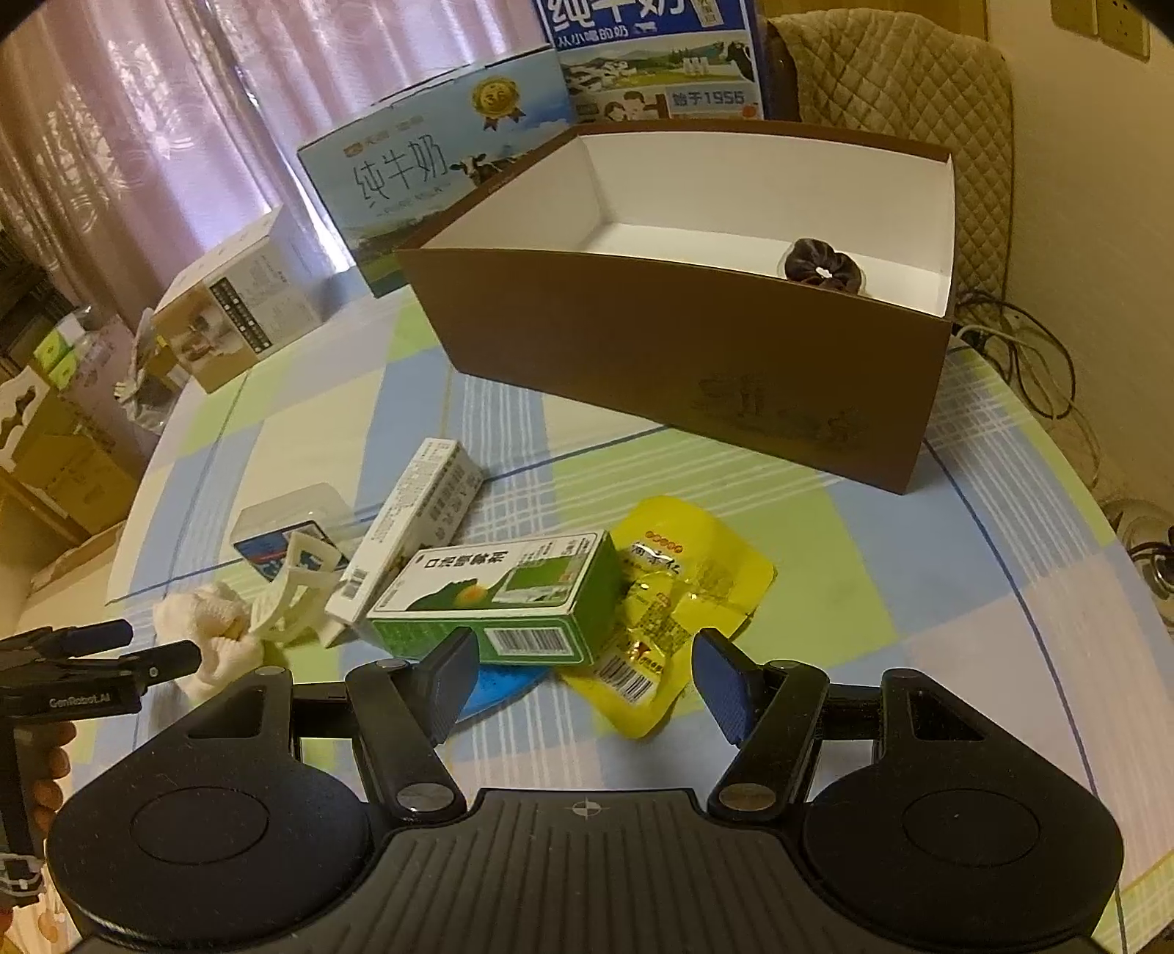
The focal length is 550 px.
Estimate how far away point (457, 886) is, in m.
0.04
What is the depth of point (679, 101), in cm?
45.5
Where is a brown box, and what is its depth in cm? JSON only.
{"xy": [613, 269], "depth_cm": 25.2}
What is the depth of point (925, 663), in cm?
21.3
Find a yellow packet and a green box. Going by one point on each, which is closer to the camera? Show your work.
Yellow packet: pixel (695, 574), depth ≈ 25.4 cm
Green box: pixel (540, 601), depth ≈ 21.9 cm
Comparison: 21.9 < 25.4
Closer to the camera: green box
